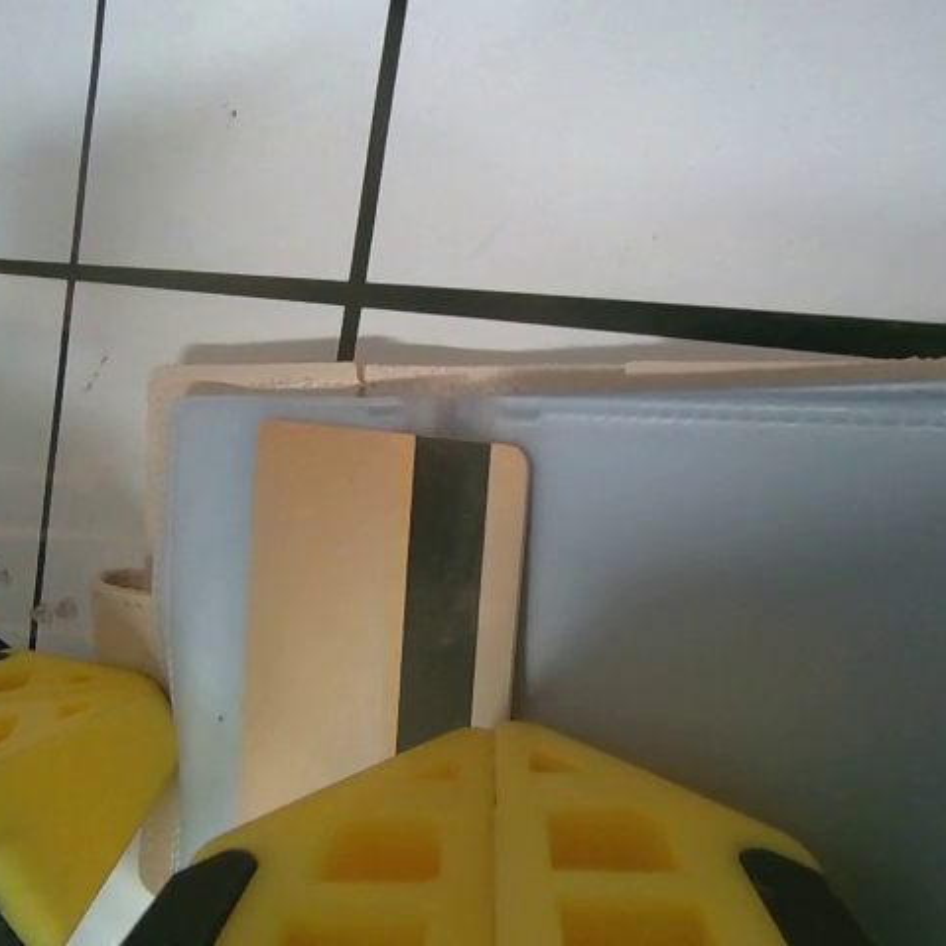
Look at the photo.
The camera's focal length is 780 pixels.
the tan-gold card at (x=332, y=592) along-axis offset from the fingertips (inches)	1.0
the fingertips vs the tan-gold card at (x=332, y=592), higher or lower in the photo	lower
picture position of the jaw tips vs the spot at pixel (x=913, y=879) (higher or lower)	higher
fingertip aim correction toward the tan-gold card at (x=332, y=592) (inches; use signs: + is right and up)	-0.9, 0.3
